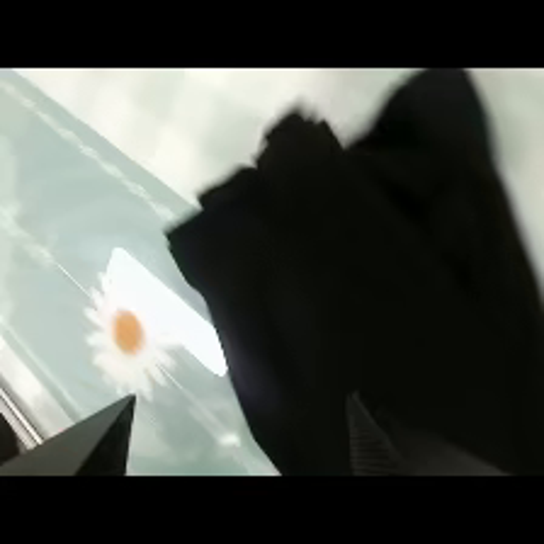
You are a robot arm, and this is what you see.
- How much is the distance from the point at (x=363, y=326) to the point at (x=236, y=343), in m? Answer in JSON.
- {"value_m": 0.100}
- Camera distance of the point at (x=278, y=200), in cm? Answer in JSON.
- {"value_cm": 36.3}
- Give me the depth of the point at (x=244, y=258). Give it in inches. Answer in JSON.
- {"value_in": 15.2}
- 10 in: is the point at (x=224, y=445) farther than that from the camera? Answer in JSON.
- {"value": true}
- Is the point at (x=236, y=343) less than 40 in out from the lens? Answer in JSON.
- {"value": true}
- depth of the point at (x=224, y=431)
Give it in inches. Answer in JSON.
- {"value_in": 17.4}
